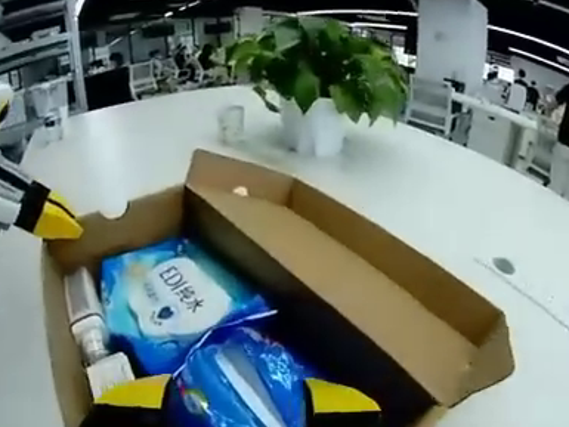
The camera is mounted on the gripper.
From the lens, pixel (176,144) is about 719 mm away.
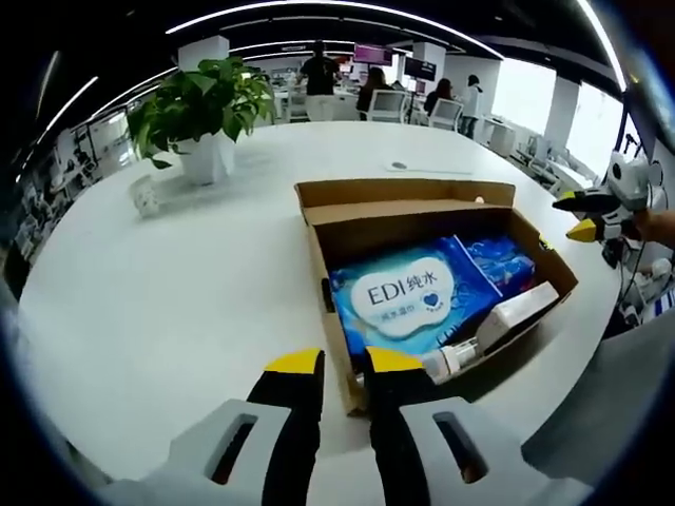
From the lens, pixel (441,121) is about 2571 mm away.
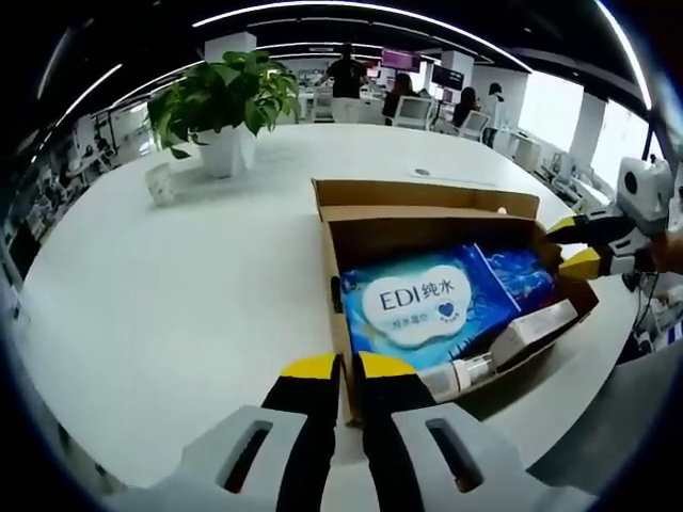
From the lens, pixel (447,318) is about 189 mm away.
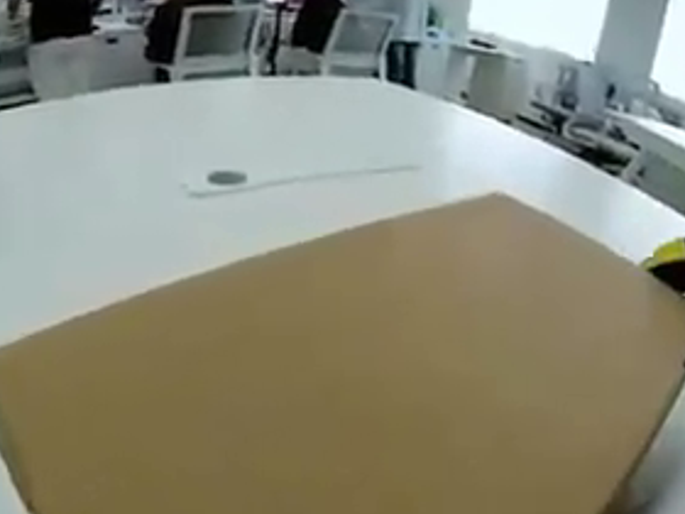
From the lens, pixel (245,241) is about 408 mm away.
